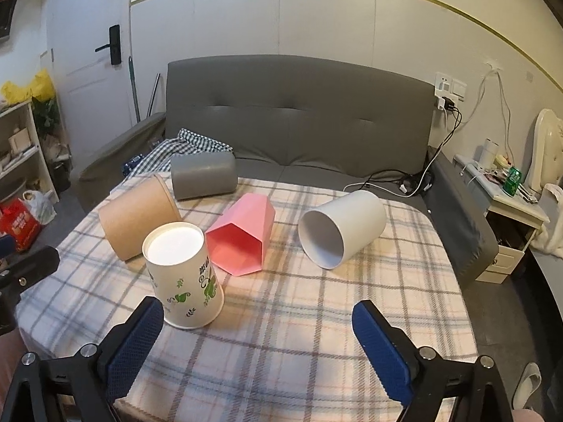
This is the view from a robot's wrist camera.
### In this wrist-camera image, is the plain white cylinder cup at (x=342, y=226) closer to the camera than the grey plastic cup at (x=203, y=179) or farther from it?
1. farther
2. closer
2. closer

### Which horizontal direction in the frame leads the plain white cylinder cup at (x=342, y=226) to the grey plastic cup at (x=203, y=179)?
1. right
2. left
2. left

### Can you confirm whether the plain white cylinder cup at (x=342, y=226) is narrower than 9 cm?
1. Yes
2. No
1. Yes

